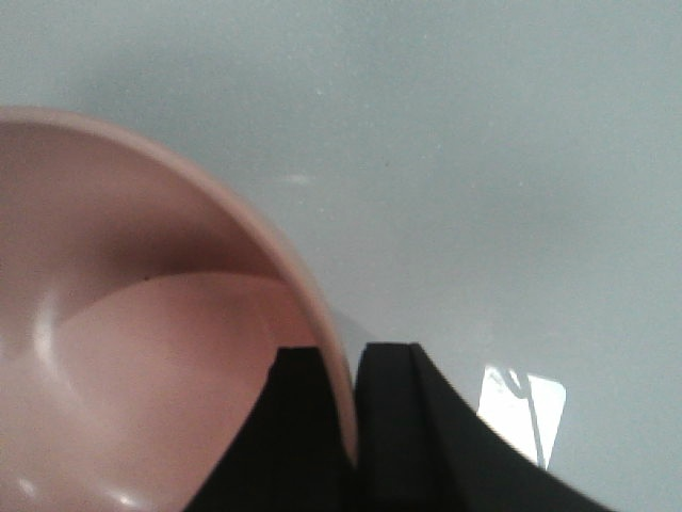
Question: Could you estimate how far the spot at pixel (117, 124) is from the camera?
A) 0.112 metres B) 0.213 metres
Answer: B

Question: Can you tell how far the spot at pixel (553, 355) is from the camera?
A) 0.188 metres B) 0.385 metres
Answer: A

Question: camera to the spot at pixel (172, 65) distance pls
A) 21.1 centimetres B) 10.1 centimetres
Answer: A

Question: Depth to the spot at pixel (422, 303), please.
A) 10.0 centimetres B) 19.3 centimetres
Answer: B

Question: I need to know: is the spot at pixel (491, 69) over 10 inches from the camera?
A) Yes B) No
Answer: B

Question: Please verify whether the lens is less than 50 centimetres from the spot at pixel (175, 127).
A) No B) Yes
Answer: B

